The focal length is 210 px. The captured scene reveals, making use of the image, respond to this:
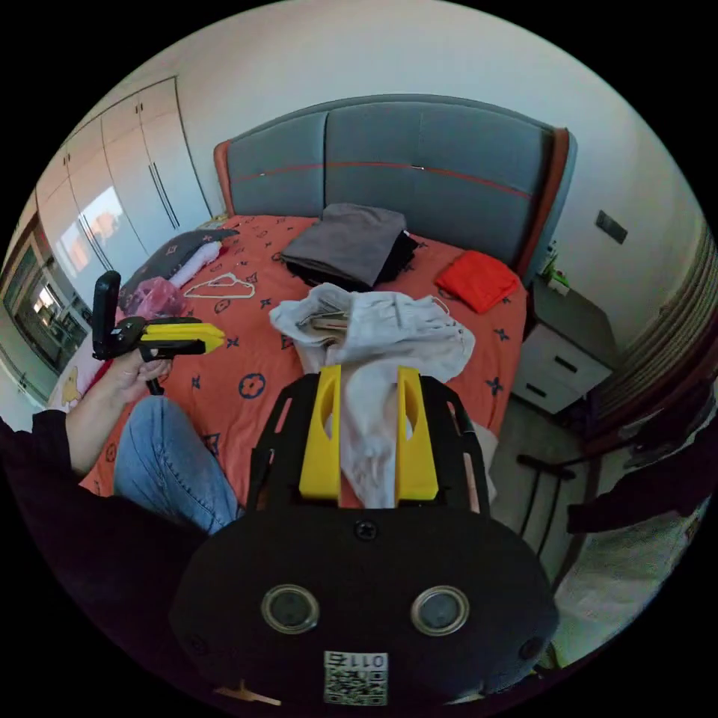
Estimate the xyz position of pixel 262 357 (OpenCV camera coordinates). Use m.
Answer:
(-0.260, -0.022, 0.514)

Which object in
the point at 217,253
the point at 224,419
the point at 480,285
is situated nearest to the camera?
the point at 224,419

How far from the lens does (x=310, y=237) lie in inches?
24.02

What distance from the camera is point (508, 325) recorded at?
549 mm

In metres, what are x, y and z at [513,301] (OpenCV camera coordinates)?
(0.527, -0.223, 0.597)

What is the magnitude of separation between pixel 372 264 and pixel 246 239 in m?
0.848

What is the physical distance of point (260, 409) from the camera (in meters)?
0.445

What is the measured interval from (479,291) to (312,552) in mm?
728

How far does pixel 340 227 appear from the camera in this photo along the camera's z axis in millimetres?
600

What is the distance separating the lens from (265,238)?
0.886 metres

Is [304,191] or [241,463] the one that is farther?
[304,191]

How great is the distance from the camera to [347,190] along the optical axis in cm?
80.4

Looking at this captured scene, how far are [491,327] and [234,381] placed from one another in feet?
2.392

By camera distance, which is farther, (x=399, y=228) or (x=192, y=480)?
(x=399, y=228)

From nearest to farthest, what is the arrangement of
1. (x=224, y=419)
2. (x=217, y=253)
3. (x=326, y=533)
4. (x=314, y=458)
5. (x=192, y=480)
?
(x=326, y=533)
(x=314, y=458)
(x=192, y=480)
(x=224, y=419)
(x=217, y=253)

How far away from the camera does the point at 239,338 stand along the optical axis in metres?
0.555

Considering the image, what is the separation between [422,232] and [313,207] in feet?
2.050

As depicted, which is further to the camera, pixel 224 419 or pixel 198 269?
pixel 198 269

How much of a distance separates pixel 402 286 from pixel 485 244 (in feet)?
1.505

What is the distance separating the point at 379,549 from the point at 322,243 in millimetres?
703

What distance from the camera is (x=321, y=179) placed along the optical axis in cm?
80.4

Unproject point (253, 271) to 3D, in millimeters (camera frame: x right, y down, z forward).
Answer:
(-439, -380, 731)

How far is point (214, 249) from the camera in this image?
81.9 centimetres
